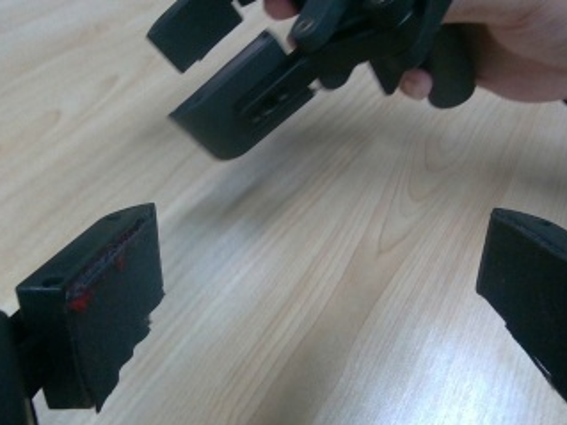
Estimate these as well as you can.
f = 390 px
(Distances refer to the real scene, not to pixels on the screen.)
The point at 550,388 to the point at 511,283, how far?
12.5cm.
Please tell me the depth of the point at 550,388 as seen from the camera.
17.3cm.
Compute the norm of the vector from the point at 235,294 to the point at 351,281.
5.9cm.
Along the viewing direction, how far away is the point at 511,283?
8.9cm.
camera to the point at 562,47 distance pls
14.8cm.
